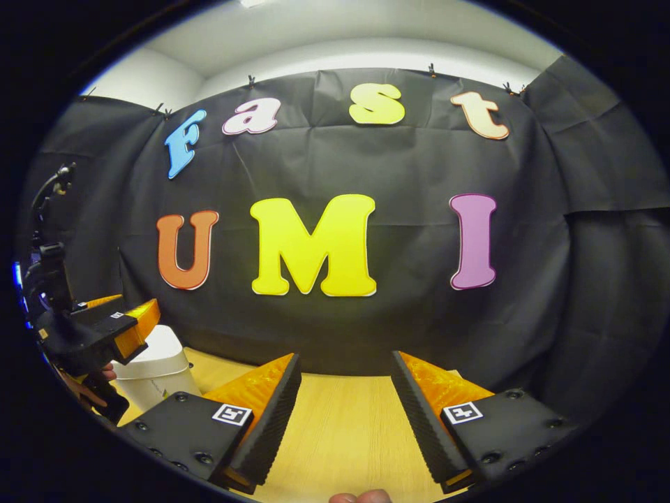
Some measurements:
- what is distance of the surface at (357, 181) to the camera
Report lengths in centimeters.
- Around 58.4 cm.
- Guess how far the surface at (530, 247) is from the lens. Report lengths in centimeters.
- Around 49.4 cm.
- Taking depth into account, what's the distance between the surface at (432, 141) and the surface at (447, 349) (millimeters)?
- Around 736 mm.
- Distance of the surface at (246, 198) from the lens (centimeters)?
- Around 62.5 cm.
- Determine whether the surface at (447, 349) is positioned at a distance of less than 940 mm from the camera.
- Yes.
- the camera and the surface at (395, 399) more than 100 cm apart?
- No.
